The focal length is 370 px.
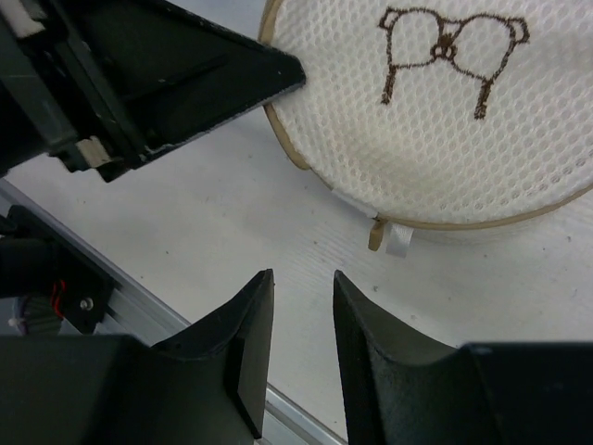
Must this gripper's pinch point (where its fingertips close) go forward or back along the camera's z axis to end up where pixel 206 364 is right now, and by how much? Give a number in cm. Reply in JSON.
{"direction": "back", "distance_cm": 9.2}

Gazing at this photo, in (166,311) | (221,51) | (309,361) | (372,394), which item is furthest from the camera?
(166,311)

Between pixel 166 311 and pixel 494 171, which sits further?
pixel 166 311

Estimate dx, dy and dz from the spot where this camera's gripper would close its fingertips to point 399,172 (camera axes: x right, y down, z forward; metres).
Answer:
(0.045, -0.043, 0.017)

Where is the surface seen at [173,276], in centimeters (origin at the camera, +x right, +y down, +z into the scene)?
(-12.5, 4.6, 34.9)

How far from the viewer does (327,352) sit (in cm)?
28.1

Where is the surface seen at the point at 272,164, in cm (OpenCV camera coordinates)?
(-2.6, -5.3, 30.4)

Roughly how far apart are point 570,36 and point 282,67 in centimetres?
11.2

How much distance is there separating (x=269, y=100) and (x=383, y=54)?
5.4 centimetres

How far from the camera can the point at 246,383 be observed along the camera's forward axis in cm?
8.1

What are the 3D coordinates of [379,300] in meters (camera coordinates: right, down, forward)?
(0.055, 0.052, 0.264)

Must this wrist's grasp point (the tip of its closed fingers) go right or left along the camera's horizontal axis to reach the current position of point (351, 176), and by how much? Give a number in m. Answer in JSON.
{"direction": "right", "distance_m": 0.024}

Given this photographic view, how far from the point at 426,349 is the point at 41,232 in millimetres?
481

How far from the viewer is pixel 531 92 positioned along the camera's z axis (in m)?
0.14

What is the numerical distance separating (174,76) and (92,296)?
0.32 meters

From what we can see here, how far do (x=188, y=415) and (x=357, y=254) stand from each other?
0.740ft

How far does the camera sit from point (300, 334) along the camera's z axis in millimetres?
291

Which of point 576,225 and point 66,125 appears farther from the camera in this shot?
point 576,225

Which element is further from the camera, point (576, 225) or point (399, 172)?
point (576, 225)

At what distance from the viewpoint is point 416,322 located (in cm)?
25.3

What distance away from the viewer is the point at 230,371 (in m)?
0.07

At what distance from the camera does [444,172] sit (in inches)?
6.30

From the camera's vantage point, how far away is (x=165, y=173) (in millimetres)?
357

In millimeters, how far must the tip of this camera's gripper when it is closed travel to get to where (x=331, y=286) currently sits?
135

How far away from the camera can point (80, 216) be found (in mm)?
413

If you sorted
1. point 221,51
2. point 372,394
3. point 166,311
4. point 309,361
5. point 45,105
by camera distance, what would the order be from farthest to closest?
point 166,311
point 309,361
point 221,51
point 45,105
point 372,394

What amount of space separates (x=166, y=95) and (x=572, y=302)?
0.25 metres
